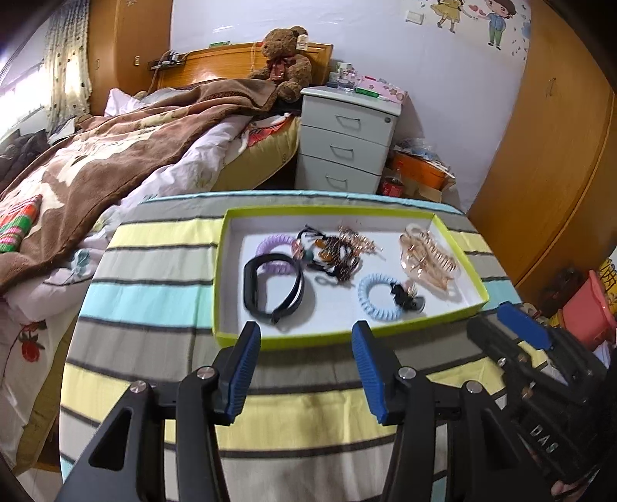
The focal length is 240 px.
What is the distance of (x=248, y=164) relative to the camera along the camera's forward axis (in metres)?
0.743

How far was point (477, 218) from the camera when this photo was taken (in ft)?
3.496

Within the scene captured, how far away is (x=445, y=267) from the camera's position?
0.722 ft

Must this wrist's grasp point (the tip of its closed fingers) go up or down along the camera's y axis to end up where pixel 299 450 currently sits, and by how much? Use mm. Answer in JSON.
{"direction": "down", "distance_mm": 97}

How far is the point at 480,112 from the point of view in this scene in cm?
81.7

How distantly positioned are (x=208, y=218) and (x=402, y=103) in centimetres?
112.9

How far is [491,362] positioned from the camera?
18.6 centimetres

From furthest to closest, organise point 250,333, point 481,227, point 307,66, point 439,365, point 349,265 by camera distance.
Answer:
point 481,227, point 307,66, point 349,265, point 439,365, point 250,333

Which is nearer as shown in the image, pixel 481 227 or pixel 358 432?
pixel 358 432

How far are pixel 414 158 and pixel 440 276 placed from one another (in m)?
1.062

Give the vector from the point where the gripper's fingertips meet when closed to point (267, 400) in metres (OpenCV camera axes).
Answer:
(-0.028, 0.066, 0.026)

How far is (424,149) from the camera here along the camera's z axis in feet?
3.422

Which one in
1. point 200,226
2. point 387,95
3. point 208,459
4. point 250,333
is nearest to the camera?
point 208,459

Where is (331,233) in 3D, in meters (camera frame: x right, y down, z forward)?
(0.032, -0.040, 0.284)

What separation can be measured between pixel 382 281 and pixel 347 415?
13.8 cm

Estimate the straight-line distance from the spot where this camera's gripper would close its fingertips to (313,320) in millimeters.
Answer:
75

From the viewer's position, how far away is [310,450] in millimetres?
134

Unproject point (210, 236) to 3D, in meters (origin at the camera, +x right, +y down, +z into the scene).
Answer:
(-0.110, -0.034, 0.260)

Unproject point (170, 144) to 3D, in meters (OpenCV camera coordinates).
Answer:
(-0.419, -0.379, 0.582)

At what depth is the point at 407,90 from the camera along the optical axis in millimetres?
933

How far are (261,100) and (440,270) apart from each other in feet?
3.320

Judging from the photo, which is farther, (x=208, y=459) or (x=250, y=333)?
(x=250, y=333)

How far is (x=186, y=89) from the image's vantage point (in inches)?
44.60

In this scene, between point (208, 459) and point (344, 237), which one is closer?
point (208, 459)

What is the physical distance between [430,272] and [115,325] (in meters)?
0.328

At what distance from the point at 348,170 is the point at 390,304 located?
86.8 cm

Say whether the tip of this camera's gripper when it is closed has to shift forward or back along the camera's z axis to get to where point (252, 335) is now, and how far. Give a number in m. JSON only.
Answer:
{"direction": "back", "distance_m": 0.023}
